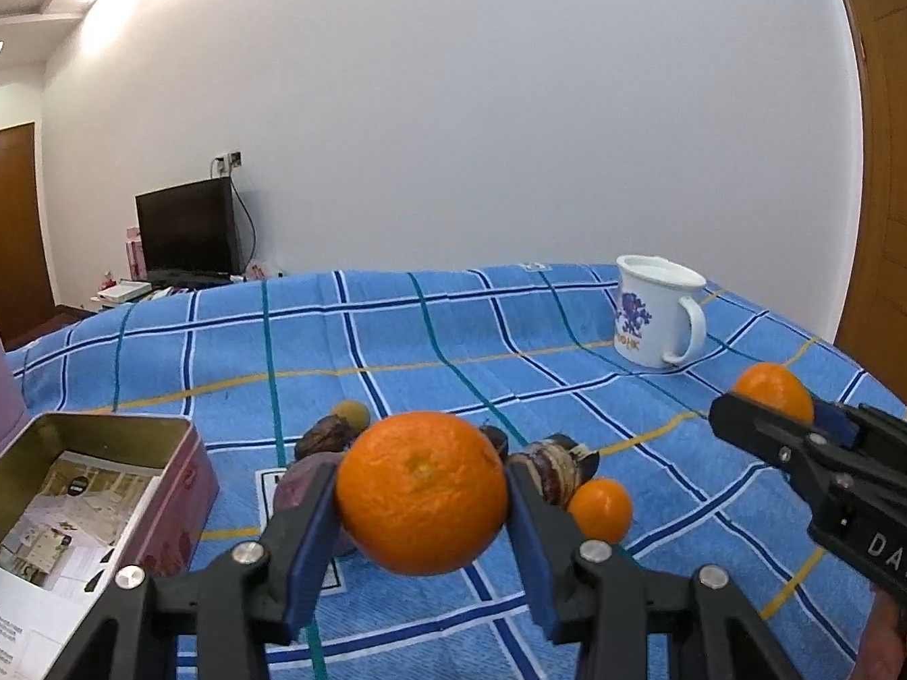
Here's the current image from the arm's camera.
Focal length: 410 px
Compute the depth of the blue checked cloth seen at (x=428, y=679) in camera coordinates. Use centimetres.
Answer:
Roughly 12.7cm.
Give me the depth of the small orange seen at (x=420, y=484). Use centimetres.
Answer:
It's 9.4cm away.
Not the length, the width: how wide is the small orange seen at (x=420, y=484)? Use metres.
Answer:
Around 0.043m, I'd say.
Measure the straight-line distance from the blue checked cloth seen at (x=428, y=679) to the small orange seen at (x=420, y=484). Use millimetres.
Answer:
About 99mm.
